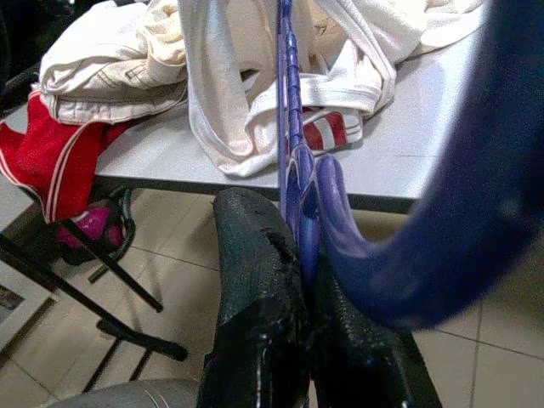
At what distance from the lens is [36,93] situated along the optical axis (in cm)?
48.1

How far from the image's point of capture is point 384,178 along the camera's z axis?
24.1 centimetres

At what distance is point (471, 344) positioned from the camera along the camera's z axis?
795 mm

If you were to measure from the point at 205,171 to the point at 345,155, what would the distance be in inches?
5.39

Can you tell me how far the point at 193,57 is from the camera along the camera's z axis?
260mm

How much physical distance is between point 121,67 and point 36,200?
0.634 feet

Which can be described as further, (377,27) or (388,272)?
(377,27)

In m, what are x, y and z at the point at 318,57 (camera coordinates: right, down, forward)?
(0.047, -0.137, 0.326)

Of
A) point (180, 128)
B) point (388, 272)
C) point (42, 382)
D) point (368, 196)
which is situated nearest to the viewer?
point (388, 272)

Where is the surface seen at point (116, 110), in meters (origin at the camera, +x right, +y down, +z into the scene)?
(-0.205, -0.121, 0.455)

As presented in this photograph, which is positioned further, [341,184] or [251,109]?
[251,109]

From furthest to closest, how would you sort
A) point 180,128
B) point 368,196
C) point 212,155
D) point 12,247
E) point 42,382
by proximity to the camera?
point 42,382
point 12,247
point 180,128
point 212,155
point 368,196

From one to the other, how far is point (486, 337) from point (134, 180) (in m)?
0.853

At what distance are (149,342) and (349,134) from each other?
1.004 metres

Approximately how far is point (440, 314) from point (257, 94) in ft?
0.987

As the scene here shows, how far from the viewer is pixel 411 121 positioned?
273 mm

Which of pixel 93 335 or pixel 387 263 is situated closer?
pixel 387 263

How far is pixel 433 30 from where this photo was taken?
0.354 m

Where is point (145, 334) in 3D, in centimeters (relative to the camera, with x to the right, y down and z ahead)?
(-38.9, 42.0, 106.7)

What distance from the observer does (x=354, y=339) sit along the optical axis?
0.205ft

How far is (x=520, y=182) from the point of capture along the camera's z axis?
4.5 cm

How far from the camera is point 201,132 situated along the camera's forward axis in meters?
0.298

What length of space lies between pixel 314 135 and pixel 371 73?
0.233 feet
